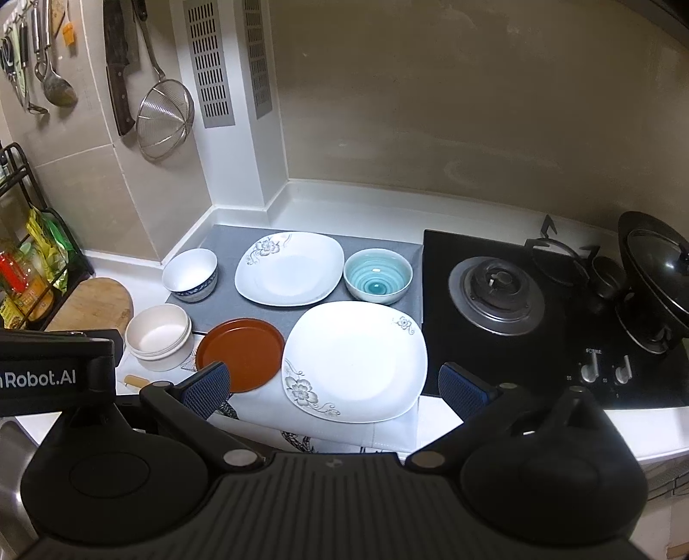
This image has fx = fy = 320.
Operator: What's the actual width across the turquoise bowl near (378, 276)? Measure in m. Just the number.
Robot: 0.126
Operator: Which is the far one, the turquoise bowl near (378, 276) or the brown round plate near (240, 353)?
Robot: turquoise bowl
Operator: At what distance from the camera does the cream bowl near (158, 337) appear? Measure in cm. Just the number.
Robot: 53.0
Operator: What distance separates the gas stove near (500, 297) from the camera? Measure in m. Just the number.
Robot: 0.533
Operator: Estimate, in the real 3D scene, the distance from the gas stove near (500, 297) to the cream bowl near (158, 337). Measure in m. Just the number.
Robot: 0.632
